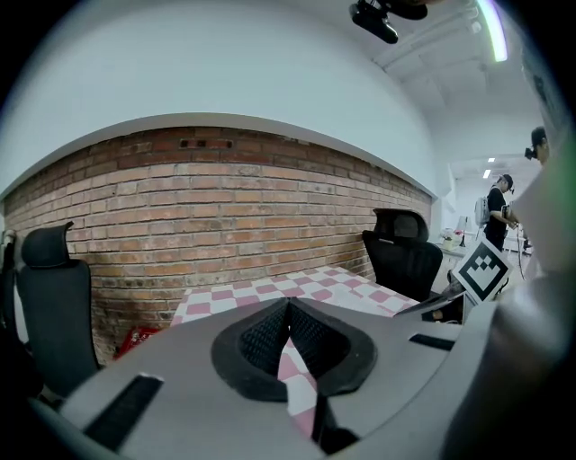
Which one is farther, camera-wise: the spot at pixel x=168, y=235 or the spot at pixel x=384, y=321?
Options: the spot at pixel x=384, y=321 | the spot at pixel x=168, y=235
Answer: the spot at pixel x=168, y=235
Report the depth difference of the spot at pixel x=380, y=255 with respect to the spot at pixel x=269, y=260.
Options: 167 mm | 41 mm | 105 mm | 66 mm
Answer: 105 mm
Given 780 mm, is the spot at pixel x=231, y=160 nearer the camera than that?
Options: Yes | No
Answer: Yes
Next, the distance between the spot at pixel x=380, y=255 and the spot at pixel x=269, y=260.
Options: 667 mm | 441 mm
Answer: 667 mm
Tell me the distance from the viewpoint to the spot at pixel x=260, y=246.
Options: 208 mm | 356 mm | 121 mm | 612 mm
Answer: 612 mm
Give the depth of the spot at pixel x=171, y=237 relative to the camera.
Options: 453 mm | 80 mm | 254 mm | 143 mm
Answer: 453 mm
